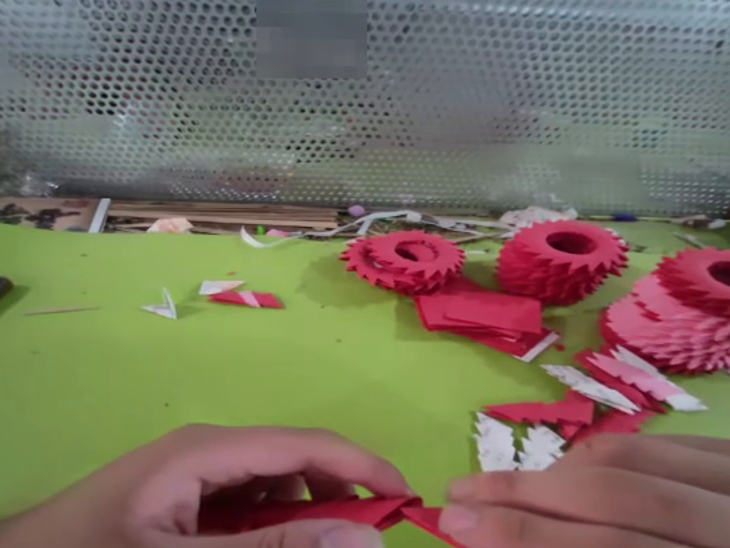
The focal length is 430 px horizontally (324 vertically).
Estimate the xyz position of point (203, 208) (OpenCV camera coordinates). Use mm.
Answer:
(-197, -101, 535)

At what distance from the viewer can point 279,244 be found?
1.496 feet

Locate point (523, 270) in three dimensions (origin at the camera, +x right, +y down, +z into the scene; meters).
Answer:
(0.136, -0.001, 0.386)

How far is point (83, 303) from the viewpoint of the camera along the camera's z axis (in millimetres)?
358

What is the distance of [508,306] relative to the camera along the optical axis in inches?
14.55

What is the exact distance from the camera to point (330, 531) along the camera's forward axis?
0.107m

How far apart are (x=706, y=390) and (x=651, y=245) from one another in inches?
11.48

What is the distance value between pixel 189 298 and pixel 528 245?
30.2 centimetres

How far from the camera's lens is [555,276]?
37.0cm

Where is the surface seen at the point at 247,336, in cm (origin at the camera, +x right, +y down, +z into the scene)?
(-9.5, 6.8, 33.4)

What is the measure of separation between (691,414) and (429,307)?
20.8 cm

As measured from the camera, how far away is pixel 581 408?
28.0 centimetres

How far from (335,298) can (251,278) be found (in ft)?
0.281

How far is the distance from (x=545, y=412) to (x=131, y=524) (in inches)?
10.03

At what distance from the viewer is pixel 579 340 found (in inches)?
14.07

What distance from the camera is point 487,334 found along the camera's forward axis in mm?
341

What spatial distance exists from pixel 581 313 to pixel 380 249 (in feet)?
0.651

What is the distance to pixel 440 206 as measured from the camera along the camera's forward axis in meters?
0.592
